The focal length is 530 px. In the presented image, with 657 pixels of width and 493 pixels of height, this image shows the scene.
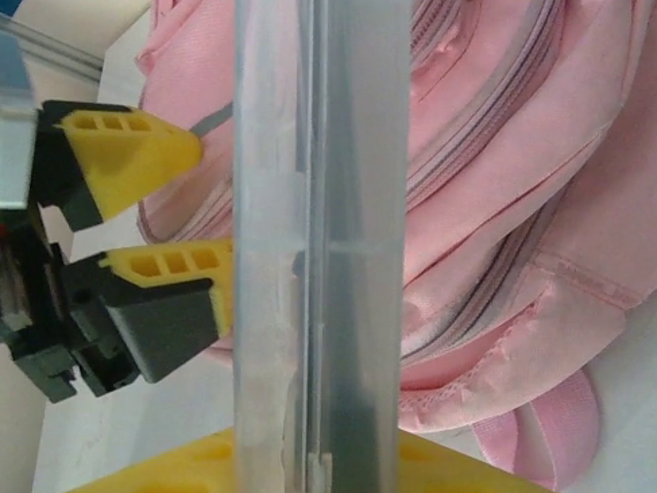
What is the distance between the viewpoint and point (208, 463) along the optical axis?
0.242ft

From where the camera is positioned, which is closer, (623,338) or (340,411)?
(340,411)

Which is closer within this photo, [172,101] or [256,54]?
[256,54]

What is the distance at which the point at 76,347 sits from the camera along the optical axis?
0.195 metres

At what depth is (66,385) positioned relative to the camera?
208 millimetres

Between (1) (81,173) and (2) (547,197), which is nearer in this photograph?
(2) (547,197)

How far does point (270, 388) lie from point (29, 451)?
86.9cm

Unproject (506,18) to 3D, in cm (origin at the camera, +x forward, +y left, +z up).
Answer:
(17.8, -5.8, 7.5)

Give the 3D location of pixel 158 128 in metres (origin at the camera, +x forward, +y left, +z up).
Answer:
(0.254, 0.082, 0.057)

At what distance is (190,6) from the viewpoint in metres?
0.340

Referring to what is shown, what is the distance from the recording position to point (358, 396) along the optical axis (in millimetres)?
57

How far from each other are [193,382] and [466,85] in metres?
0.351

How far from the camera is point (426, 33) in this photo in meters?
0.183

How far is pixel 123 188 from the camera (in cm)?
26.0

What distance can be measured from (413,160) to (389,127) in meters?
0.141

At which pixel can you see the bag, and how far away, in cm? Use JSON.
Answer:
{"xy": [526, 141], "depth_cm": 17.4}

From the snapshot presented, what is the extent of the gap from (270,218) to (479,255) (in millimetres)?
151

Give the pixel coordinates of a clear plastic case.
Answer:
[317,208]

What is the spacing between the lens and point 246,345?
0.061 meters
